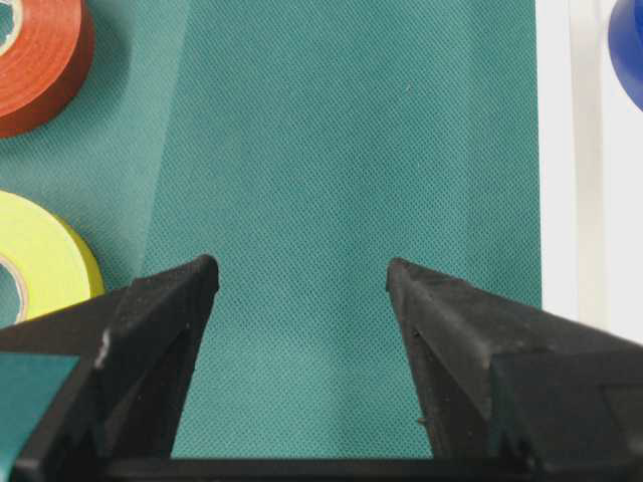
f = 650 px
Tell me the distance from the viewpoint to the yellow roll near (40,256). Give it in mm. 204 millimetres
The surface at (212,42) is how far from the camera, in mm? 243 millimetres
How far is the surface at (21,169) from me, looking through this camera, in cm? 22.9 centimetres
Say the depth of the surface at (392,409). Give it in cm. 22.4 centimetres
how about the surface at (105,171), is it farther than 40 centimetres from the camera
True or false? false
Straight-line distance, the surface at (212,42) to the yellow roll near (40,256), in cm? 10.0 centimetres
